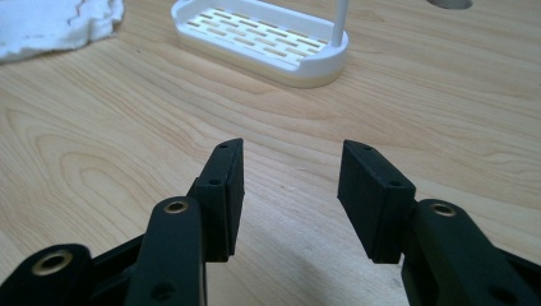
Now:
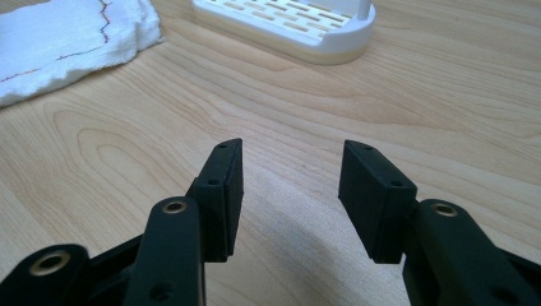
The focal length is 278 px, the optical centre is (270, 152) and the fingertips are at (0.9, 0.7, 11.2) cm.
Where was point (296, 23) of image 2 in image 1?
[276, 49]
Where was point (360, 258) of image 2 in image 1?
[334, 274]
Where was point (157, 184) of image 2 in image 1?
[140, 207]
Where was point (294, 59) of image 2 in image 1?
[273, 82]
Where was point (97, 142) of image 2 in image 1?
[80, 166]
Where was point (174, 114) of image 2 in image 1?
[157, 137]
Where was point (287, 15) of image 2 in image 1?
[267, 41]
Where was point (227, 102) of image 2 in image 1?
[208, 125]
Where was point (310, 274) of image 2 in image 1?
[288, 292]
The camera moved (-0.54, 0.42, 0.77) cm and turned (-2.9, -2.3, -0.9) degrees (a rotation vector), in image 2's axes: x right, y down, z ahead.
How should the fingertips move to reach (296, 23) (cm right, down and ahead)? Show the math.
Same point in image 1: (276, 49)
Lens distortion: small
With the camera's turn undone = (276, 49) rotated by (2.9, 2.3, 0.9) degrees = (289, 33)
Parallax in y = 33 − 23 = 10 px
Pixels from centre = 33 − 152 = -119 px
Depth = (focal length × move down − pixels from centre × move ahead) / parallax = (278 × 0.42 − (-119) × 0.77) / 10 = (116.76 − (-91.63)) / 10 = 208.39 / 10 = 20.8 cm
Right of the camera = (x − centre x) × depth / focal length = (296 − 270) × 20.8 / 278 = 1.9 cm
Down from the camera = (y − centre y) × depth / focal length = (23 − 152) × 20.8 / 278 = -9.7 cm
From the fingertips = (right, down, depth) − fingertips = (1.9, -9.7, 20.8) − (0.9, 0.7, 11.2) = (1.0, -10.4, 9.6) cm
Between the fingers? no
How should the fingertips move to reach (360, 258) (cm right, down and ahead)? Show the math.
Same point in image 1: (334, 274)
Lens distortion: small
With the camera's turn undone = (334, 274) rotated by (2.9, 2.3, 0.9) degrees = (343, 260)
Parallax in x = 343 − 360 = -17 px
Pixels from centre = 343 − 270 = 73 px
Depth = (focal length × move right − pixels from centre × move ahead) / parallax = (278 × (-0.54) − 73 × 0.77) / (-17) = (-150.12 − 56.21) / (-17) = -206.33 / (-17) = 12.1 cm
Right of the camera = (x − centre x) × depth / focal length = (360 − 270) × 12.1 / 278 = 3.9 cm
Down from the camera = (y − centre y) × depth / focal length = (258 − 152) × 12.1 / 278 = 4.6 cm
From the fingertips = (right, down, depth) − fingertips = (3.9, 4.6, 12.1) − (0.9, 0.7, 11.2) = (3.0, 3.9, 0.9) cm
Between the fingers? no
